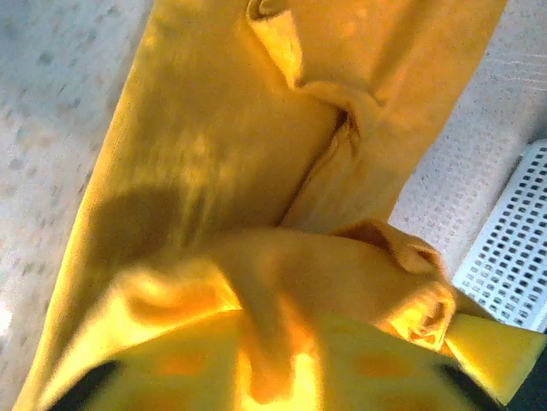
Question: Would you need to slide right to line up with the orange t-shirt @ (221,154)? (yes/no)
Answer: No

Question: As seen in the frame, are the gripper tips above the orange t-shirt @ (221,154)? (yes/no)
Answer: No.

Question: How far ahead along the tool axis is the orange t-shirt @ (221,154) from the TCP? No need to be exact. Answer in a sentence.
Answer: The orange t-shirt @ (221,154) lies ahead of the gripper tips, along the gripper axis, by 7 centimetres.

